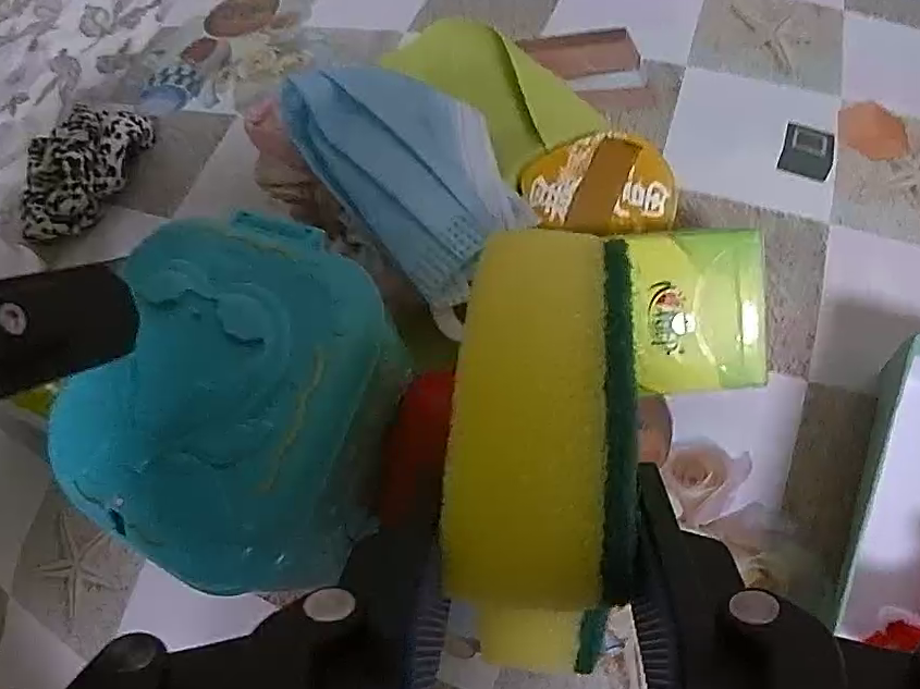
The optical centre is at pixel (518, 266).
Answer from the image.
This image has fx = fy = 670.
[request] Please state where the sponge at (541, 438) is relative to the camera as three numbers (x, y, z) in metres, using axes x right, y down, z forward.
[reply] [0.002, 0.022, 0.105]
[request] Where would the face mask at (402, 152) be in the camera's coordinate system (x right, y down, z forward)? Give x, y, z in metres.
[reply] [-0.037, -0.043, 0.186]
